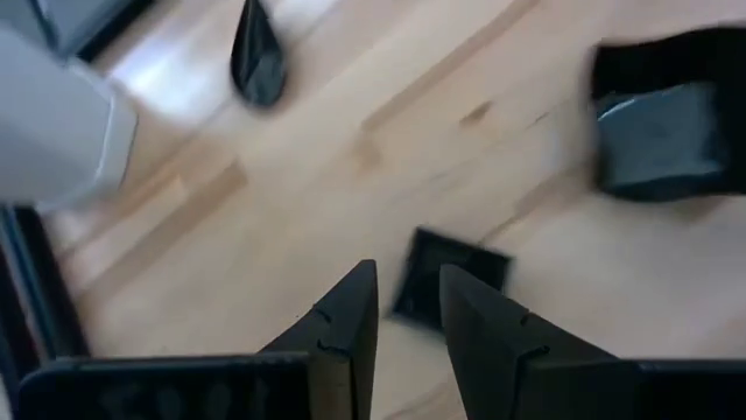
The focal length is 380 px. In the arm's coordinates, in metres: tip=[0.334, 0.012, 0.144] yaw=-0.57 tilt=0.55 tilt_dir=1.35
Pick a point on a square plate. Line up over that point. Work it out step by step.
Square plate: pixel (433, 261)
Going straight down, the gripper lands at: (437, 277)
Error right in the picture: about -0.002 m
Error up in the picture: about 0.008 m
Picture right, in the arm's axes = (cos(yaw), sin(yaw)) = (cos(-0.57), sin(-0.57)) = (0.842, -0.540)
Picture up, in the arm's axes = (-sin(yaw), cos(yaw)) = (0.540, 0.842)
Move = error right * picture right + error up * picture up = -0.002 * (0.842, -0.540) + 0.008 * (0.540, 0.842) = (0.003, 0.008) m
Target = tip + move = (0.334, 0.012) + (0.003, 0.008) = (0.337, 0.020) m
Length of the move = sqrt(0.003^2 + 0.008^2) = 0.009 m
Lined up already (within 0.02 m)? 0.009 < 0.02, so yes
